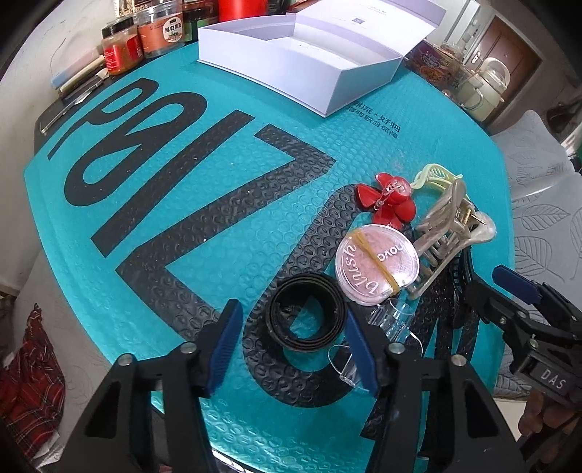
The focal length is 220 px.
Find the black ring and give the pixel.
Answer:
(305, 318)

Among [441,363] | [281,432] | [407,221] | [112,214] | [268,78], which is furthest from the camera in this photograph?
[268,78]

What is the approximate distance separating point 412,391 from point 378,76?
0.328 meters

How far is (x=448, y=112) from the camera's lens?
10.70 inches

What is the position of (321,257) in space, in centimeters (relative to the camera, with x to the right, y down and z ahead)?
(2.1, 0.7, 14.4)

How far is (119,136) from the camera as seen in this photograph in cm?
15.3

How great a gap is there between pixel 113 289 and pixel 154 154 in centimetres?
11.4

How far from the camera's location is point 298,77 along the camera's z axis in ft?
0.573

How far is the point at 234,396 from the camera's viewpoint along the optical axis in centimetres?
10.1

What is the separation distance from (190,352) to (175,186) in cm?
12.0

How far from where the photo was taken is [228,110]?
18.2cm

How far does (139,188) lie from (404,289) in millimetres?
213

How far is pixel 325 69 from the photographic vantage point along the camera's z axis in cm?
15.3

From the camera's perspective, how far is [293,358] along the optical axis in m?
0.117

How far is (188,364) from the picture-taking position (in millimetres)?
66

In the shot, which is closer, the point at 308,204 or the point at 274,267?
the point at 274,267

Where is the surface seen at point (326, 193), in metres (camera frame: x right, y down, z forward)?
(0.027, -0.039, 0.163)

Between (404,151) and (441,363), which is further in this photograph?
(404,151)
